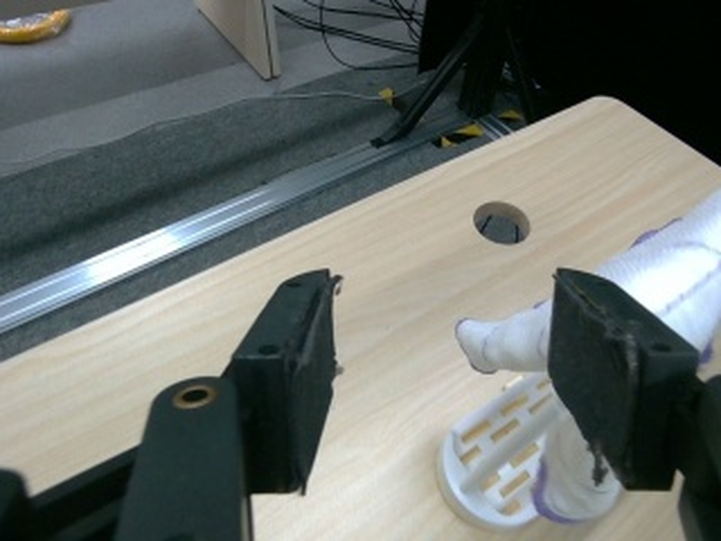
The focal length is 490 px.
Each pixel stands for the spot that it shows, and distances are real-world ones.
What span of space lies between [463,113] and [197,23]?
1.013 m

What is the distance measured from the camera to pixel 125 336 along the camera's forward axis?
0.341m

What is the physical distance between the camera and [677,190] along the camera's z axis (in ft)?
1.447

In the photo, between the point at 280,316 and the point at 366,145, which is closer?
the point at 280,316

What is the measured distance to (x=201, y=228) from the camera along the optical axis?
120.0 centimetres

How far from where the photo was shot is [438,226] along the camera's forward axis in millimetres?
406

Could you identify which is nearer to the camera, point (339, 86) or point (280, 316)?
point (280, 316)

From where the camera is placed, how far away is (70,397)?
0.315m

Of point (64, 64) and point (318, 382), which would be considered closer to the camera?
point (318, 382)

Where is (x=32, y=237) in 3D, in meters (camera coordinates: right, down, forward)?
(-0.746, -0.075, 1.186)

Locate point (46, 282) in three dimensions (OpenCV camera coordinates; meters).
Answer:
(-0.663, 0.026, 1.097)

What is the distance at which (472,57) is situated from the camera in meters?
1.353

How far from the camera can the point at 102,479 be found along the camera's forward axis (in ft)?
0.216

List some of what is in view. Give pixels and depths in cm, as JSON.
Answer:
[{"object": "cloth", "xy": [715, 255], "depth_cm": 13.3}]

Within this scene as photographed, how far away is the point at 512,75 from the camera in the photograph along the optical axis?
133.0cm

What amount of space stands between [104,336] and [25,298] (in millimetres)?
896

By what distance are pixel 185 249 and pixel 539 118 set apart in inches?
40.29

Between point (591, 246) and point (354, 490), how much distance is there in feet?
0.892
